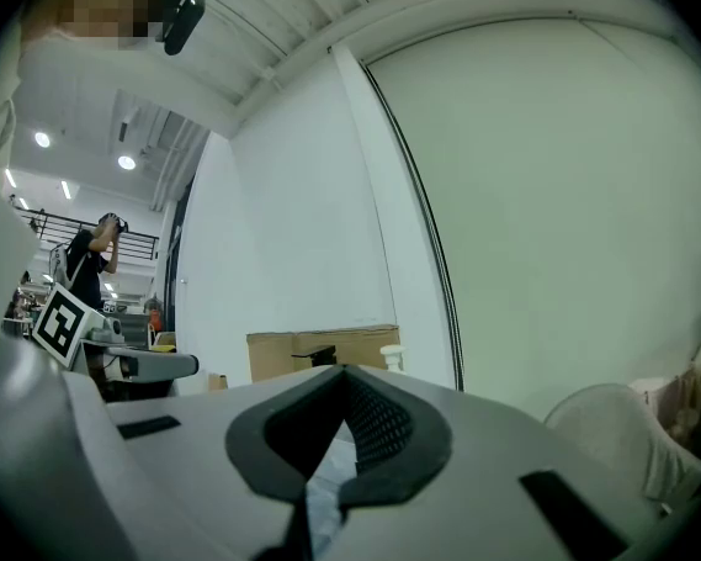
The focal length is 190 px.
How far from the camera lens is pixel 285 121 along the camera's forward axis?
31.78 inches

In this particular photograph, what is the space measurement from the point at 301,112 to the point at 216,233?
90.3 centimetres

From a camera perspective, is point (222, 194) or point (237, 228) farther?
point (222, 194)

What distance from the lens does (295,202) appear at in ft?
2.142

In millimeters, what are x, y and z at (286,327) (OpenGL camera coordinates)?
(-217, -159, -602)

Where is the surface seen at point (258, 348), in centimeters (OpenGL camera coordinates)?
(-34.0, -25.2, -62.5)

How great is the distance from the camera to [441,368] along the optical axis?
33.0 cm

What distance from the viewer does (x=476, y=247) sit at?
494 millimetres

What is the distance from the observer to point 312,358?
1.249ft

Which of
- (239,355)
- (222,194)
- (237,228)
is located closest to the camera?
(239,355)

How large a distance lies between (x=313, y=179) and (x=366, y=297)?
472 mm

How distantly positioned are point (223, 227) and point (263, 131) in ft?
2.211

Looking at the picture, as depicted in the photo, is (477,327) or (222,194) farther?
(222,194)

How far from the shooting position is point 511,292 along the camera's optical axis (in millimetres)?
433

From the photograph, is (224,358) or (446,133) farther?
(224,358)

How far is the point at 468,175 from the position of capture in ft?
1.675

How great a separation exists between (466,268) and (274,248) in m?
0.675

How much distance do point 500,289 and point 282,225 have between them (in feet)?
2.515

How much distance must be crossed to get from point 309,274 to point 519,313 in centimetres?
63.4

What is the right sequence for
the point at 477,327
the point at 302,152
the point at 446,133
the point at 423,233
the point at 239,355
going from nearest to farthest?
the point at 423,233
the point at 477,327
the point at 446,133
the point at 302,152
the point at 239,355

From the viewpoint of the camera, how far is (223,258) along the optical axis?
938 mm

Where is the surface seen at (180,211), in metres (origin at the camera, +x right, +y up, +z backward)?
(-3.949, 1.587, -3.254)

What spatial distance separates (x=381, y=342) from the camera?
1.273ft
